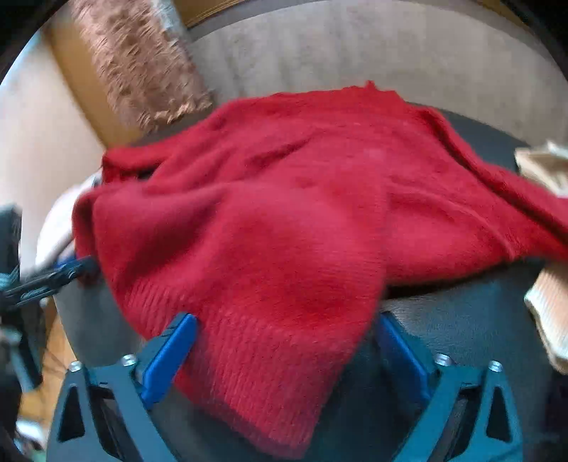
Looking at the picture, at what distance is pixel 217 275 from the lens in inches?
4.18

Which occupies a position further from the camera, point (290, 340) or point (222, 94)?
point (222, 94)

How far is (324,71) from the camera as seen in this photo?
1.477 feet

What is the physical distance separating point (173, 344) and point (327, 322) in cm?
6.6

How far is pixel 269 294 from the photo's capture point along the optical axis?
100 mm

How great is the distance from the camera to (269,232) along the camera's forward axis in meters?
0.107

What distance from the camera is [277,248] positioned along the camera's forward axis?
0.104 meters

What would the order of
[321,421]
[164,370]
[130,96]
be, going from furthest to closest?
[130,96] → [321,421] → [164,370]

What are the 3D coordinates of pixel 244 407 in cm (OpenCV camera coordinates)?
(-1.8, 7.5, 8.2)

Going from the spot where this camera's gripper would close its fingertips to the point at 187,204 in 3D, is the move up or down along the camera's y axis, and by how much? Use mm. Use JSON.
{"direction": "up", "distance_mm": 62}

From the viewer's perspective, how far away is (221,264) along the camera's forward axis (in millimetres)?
108

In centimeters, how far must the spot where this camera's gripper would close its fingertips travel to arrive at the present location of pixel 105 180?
45.3

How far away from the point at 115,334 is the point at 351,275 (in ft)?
0.663

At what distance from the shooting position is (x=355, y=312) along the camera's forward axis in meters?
0.089

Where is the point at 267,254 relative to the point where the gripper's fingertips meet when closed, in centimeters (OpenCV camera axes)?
(-0.9, -3.3, -2.4)

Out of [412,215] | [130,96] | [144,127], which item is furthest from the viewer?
[144,127]

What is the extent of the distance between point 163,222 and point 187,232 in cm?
1.7

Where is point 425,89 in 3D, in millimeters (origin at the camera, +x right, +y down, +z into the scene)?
(371, -410, 361)

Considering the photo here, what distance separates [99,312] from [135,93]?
29.31 inches

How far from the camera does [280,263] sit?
10.2cm

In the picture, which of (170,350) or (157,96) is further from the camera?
(157,96)

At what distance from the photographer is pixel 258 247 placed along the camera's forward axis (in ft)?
0.353

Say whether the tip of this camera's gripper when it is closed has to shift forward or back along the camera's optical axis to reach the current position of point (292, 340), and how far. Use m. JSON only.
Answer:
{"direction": "back", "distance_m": 0.042}

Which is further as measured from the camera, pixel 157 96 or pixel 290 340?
pixel 157 96

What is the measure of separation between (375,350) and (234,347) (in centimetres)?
7.3

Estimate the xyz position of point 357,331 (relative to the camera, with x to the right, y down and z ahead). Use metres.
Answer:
(0.032, 0.036, 0.085)

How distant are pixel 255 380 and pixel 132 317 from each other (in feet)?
0.281
